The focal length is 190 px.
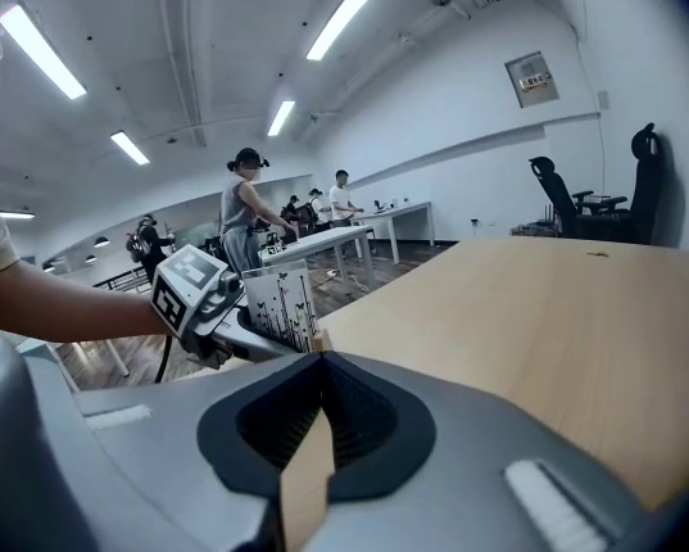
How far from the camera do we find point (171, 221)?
3.527 m

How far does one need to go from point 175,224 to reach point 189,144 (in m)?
1.933

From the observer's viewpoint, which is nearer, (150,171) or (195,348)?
(195,348)

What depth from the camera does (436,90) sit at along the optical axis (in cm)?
171.5

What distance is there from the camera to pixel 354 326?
365 mm

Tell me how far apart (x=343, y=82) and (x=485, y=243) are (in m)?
3.608

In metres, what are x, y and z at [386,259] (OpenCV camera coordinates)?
(0.634, -0.235, 2.884)

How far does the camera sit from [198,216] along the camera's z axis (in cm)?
386.4

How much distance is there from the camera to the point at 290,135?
3.928 metres

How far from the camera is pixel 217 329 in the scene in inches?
7.12

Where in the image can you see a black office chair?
[585,206]

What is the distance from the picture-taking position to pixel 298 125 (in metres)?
3.590

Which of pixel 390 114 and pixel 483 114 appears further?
pixel 390 114

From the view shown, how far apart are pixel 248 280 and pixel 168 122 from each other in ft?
13.765

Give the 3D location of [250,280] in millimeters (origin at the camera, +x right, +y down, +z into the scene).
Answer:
(-107, 7, 208)

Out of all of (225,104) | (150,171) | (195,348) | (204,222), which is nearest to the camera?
(195,348)

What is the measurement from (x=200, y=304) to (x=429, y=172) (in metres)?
3.119

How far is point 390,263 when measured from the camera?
2.696 meters

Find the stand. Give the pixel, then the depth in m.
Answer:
(281,306), 0.210 m
